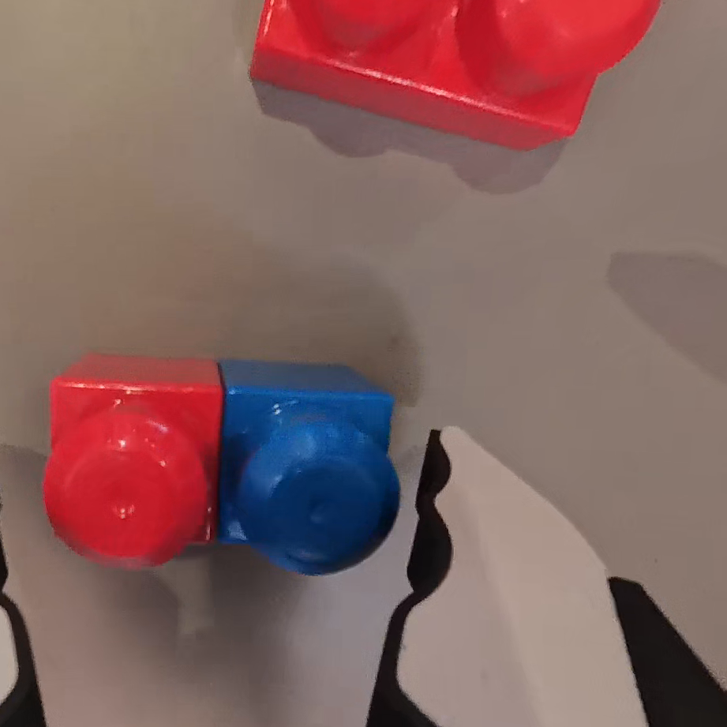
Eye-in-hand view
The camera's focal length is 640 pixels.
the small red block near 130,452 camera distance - 3.6 inches
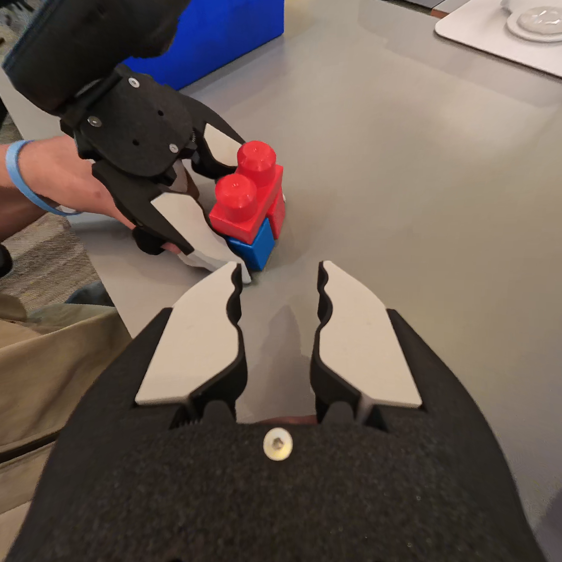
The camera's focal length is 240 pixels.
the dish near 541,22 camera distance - 12.0 inches
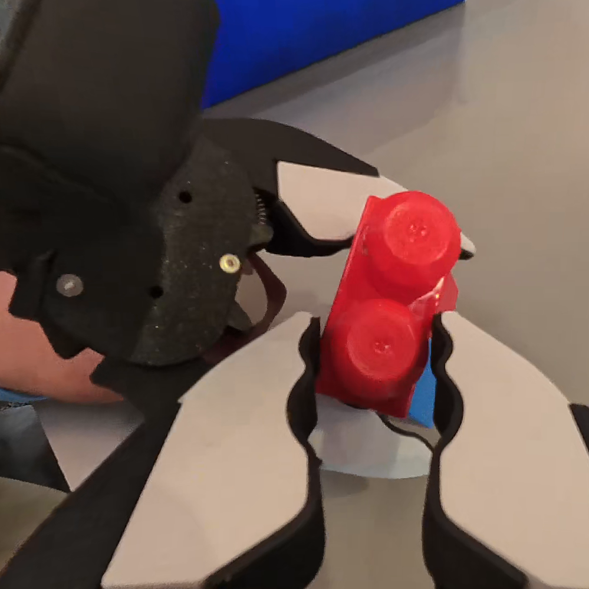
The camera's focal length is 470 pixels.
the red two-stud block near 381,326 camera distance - 4.7 inches
